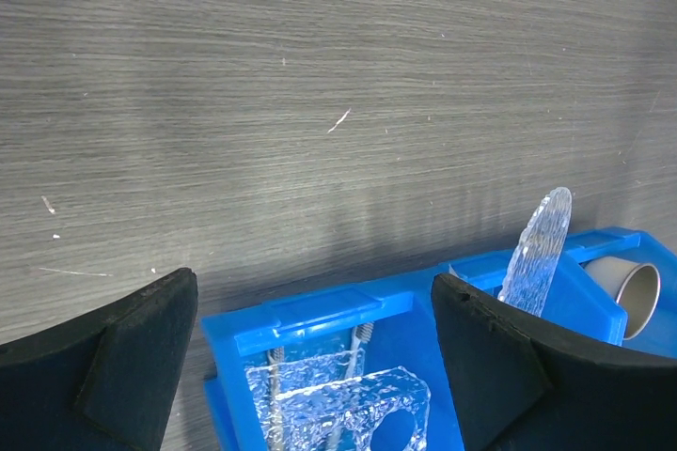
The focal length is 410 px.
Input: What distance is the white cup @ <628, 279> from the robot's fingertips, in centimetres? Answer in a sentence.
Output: The fingertips are 35.5 centimetres from the white cup @ <628, 279>.
